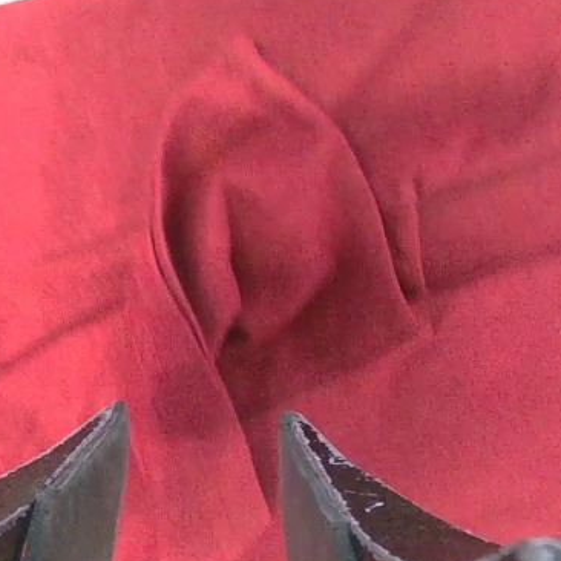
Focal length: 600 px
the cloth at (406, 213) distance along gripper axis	3 in
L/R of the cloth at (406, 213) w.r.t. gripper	right
